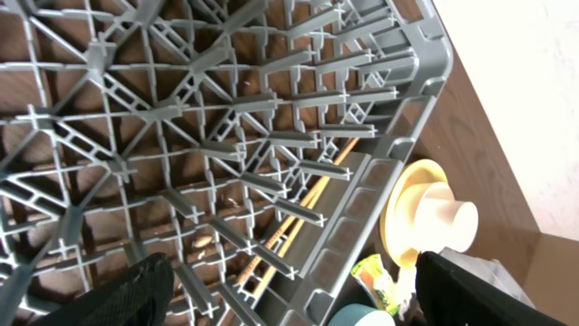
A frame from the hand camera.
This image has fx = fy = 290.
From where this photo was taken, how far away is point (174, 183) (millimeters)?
Its depth is about 276 millimeters.
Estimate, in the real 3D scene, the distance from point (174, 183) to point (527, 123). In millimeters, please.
I get 700 millimeters.
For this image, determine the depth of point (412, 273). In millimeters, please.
The camera is 487 millimeters from point (412, 273).
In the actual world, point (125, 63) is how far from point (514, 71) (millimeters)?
It comes to 620 millimeters.
